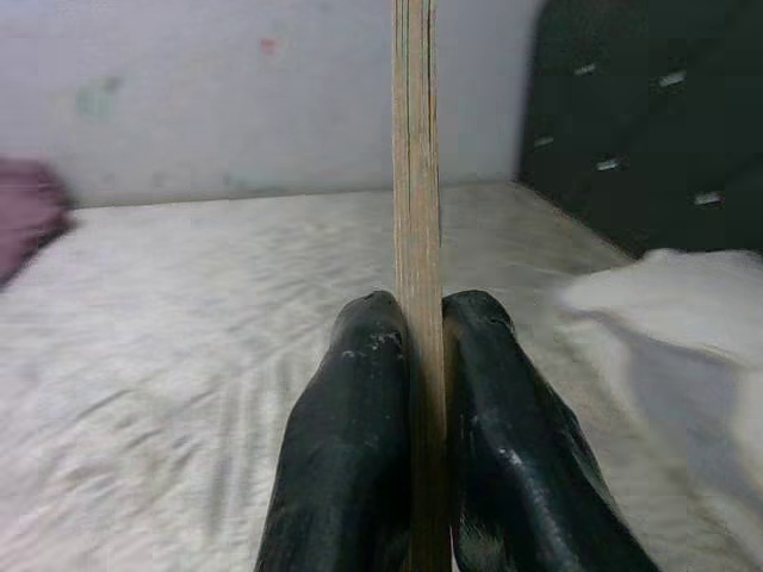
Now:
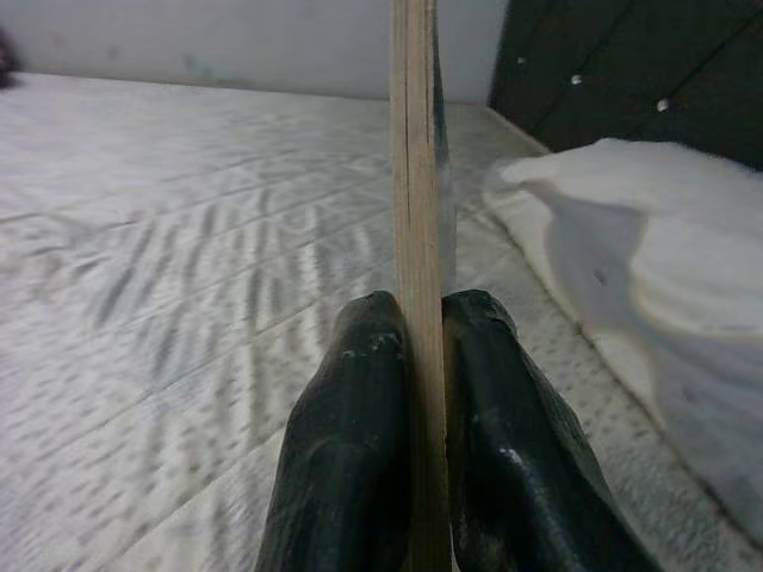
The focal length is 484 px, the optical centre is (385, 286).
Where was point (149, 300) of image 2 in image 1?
[251, 496]
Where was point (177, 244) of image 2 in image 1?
[260, 416]
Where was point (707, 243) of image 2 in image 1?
out of view
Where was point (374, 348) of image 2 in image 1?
on the gripper
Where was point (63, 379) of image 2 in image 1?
out of view
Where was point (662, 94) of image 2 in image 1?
[706, 188]
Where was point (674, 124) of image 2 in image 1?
[725, 217]
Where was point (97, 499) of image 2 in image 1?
out of view
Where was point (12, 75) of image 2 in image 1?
[67, 216]
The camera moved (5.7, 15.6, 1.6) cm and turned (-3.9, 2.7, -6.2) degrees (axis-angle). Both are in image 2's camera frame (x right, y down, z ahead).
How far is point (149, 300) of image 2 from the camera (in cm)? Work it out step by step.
Same point in image 1: (251, 496)
Lens distortion: small
Corrected for the turn = (251, 496) rotated by (3.9, -2.7, 6.2) degrees = (210, 444)
Disparity in y = 444 - 300 = 144 px
Pixels from centre = 444 - 286 = 158 px
Depth = (focal length * move down - pixels from centre * move ahead) / disparity = (484 * 15.6 - 158 * 1.6) / 144 = (7550.4 - 252.8) / 144 = 7297.6 / 144 = 50.7 cm
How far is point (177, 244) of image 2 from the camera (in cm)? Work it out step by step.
Same point in image 1: (260, 416)
Lens distortion: small
Corrected for the turn = (260, 416) rotated by (3.9, -2.7, 6.2) degrees = (226, 367)
Disparity in y = 367 - 244 = 123 px
Pixels from centre = 367 - 286 = 81 px
Depth = (focal length * move down - pixels from centre * move ahead) / disparity = (484 * 15.6 - 81 * 1.6) / 123 = (7550.4 - 129.6) / 123 = 7420.8 / 123 = 60.3 cm
